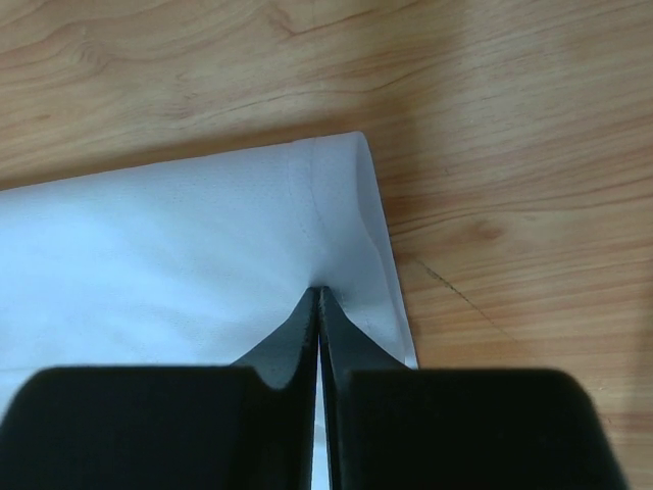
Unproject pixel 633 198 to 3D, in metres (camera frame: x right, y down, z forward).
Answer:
(0.086, -0.012, 0.108)

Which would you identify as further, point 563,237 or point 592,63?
point 563,237

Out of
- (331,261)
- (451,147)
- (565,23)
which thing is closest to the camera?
(565,23)

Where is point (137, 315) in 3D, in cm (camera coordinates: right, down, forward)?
(-7.9, 3.1, 16.9)

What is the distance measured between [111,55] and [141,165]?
33 millimetres

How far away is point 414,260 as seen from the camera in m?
0.13

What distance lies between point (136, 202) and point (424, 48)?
9.8cm

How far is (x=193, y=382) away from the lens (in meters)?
0.03

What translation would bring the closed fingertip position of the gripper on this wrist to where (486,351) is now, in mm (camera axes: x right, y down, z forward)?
(66, 23, 7)

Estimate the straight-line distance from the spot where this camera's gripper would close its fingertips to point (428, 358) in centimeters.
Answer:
5.5

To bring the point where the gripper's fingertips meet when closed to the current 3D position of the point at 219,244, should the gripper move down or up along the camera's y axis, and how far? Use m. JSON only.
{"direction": "up", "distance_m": 0.020}

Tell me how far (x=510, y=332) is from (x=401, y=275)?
4.9 centimetres

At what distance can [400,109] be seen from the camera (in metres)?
0.10

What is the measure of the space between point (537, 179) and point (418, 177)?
1.27 inches

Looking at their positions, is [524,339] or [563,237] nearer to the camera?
[563,237]

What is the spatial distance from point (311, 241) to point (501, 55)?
72 millimetres

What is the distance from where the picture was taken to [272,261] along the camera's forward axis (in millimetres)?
137

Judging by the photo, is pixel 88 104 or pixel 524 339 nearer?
pixel 88 104

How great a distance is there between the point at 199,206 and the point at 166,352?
0.284 ft

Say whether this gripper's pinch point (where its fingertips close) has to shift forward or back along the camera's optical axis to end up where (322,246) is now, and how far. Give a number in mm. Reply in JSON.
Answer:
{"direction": "back", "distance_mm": 22}

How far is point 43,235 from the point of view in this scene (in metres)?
0.14

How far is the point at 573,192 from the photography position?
4.32 inches

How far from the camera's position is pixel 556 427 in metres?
0.03

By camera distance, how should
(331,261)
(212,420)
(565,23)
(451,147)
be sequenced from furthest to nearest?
(331,261)
(451,147)
(565,23)
(212,420)

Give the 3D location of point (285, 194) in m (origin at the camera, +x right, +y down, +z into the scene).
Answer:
(-0.011, -0.014, 0.117)

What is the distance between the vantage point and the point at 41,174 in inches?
5.30

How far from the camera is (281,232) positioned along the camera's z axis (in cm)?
12.7
